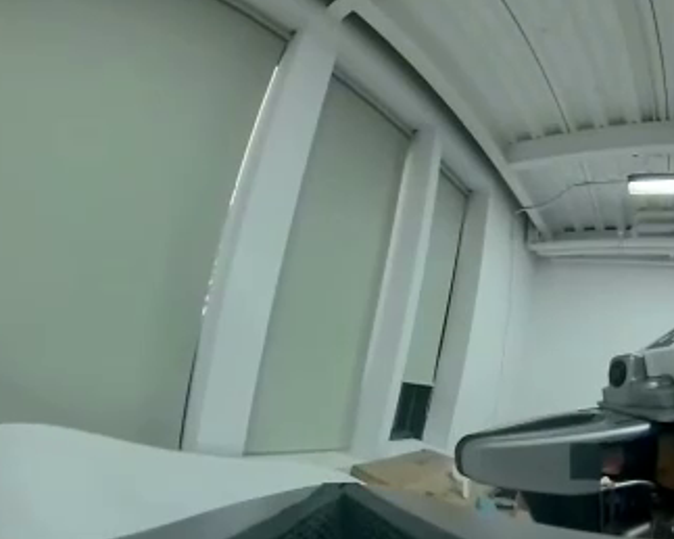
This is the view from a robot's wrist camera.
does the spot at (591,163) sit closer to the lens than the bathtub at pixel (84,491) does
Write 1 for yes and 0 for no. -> 0
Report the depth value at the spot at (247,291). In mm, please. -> 1182 millimetres
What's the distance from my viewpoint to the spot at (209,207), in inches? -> 49.1 inches
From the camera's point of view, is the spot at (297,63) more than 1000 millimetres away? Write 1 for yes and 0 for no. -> 1
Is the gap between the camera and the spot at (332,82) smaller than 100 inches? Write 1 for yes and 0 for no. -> 1
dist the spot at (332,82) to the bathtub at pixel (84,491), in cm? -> 213.0 centimetres
